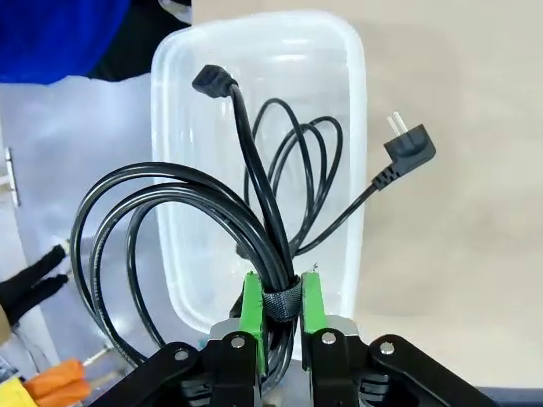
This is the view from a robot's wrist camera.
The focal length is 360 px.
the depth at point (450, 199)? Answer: Point (450, 199) sits about 35.8 centimetres away.
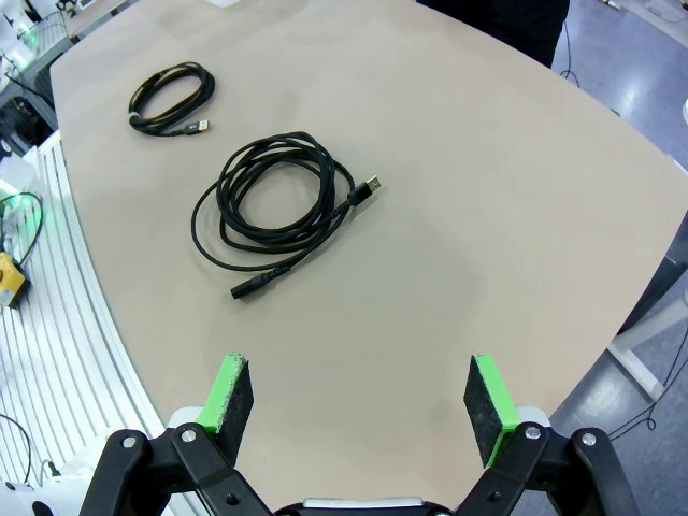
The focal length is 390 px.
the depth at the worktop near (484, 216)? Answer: The worktop near (484, 216) sits about 34.6 centimetres away.
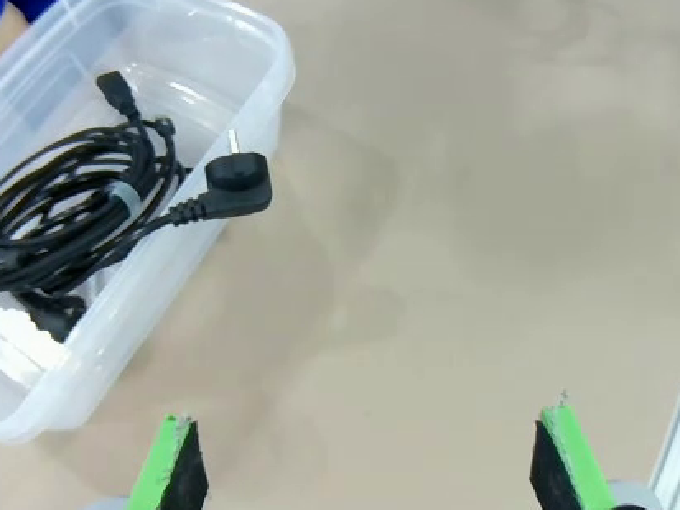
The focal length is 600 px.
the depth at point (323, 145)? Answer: Point (323, 145) sits about 48.7 centimetres away.
